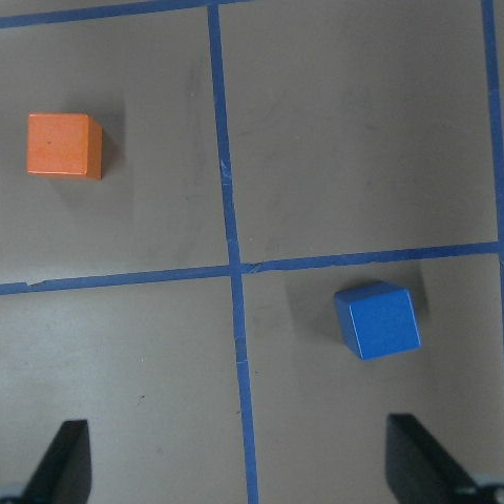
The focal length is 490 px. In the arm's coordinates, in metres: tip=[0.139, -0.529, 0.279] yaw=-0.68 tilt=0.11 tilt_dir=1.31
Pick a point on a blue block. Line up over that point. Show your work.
Blue block: pixel (377, 319)
Spot straight below the gripper: (227, 319)
Error right in the picture ≈ 0.119 m
Error up in the picture ≈ 0.005 m
Picture right, in the arm's axes = (cos(yaw), sin(yaw)) = (cos(-0.68), sin(-0.68)) = (0.778, -0.629)
Picture up, in the arm's axes = (-sin(yaw), cos(yaw)) = (0.629, 0.778)
Move = error right × picture right + error up × picture up = 0.119 × (0.778, -0.629) + 0.005 × (0.629, 0.778) = (0.096, -0.071) m
Goal = tip + move = (0.139, -0.529) + (0.096, -0.071) = (0.235, -0.600) m
Length of the move = √(0.096² + (-0.071)²) = 0.119 m
Lined up before moving (within 0.02 m)? 0.119 ≥ 0.02, so no
